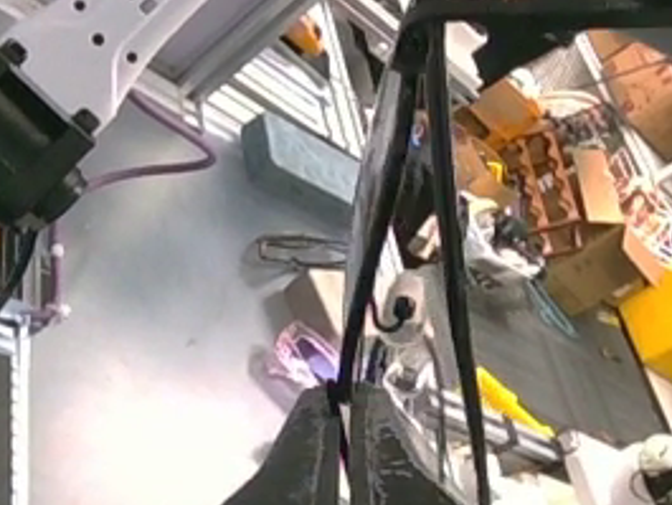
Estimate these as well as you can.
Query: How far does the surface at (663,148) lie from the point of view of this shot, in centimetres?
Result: Approximately 444.9 cm.
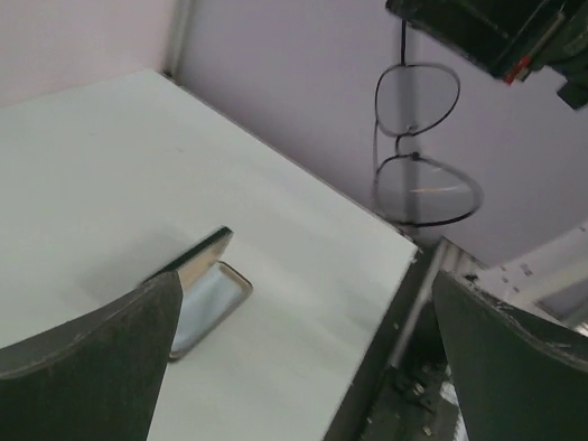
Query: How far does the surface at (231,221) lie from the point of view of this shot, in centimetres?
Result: Approximately 72.7 cm.
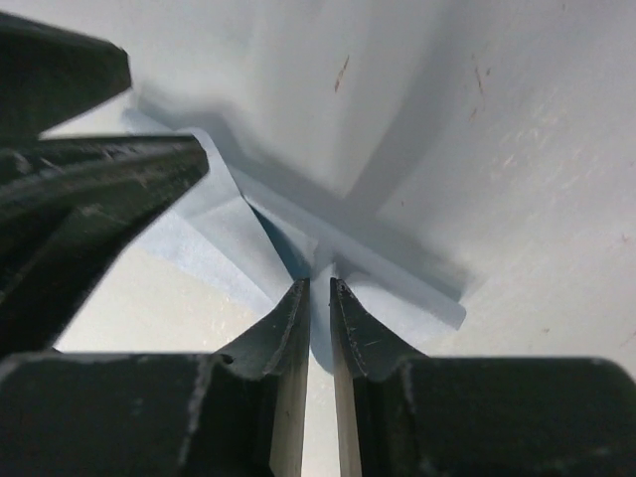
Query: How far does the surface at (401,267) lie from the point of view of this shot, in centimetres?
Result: Approximately 14.2 cm.
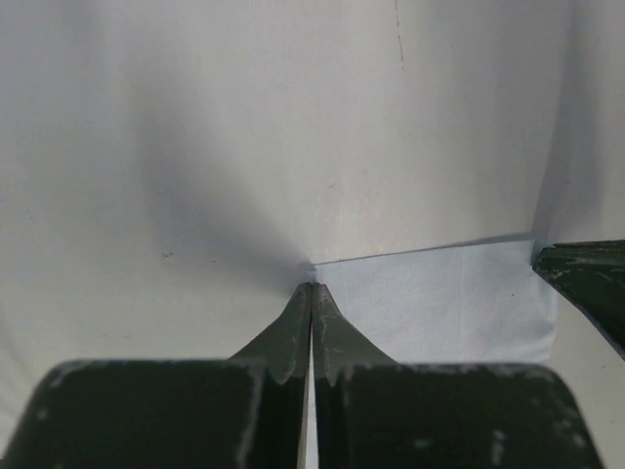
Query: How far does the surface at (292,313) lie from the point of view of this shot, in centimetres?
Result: Approximately 10.9 cm.
